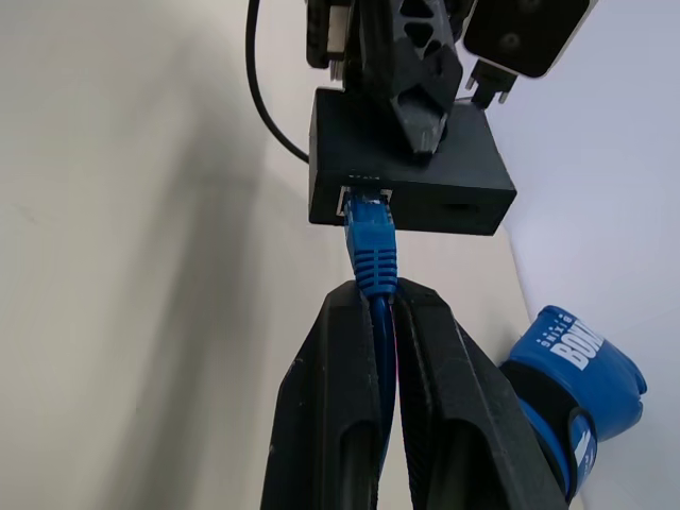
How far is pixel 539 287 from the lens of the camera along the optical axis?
64.8 cm

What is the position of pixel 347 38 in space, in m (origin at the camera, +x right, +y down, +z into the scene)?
(0.005, -0.074, 0.143)

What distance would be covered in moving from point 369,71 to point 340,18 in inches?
1.60

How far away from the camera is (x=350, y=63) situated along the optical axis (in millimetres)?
137

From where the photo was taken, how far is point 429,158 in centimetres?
11.5

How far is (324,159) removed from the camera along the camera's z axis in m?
0.110

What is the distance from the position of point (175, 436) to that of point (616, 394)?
1.400ft

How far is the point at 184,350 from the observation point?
193mm

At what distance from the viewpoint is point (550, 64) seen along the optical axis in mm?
160

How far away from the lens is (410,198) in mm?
113

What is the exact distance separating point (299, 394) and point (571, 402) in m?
0.395

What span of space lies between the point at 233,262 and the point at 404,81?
0.162m

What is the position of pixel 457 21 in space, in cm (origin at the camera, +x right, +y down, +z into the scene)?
(4.4, -8.3, 14.8)

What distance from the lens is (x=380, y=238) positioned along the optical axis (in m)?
0.098

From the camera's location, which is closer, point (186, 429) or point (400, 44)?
point (400, 44)

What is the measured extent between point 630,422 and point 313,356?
50.4cm

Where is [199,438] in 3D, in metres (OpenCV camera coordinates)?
(-0.059, 0.080, 0.181)

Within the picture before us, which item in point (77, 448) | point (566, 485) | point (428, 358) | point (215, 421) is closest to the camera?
point (428, 358)

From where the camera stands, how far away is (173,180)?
232mm

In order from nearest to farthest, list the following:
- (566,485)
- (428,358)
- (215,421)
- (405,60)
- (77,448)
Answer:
(428,358), (405,60), (77,448), (215,421), (566,485)

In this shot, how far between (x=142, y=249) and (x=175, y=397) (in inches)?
2.78

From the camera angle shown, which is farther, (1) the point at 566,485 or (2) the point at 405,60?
(1) the point at 566,485

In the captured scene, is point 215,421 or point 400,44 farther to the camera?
point 215,421
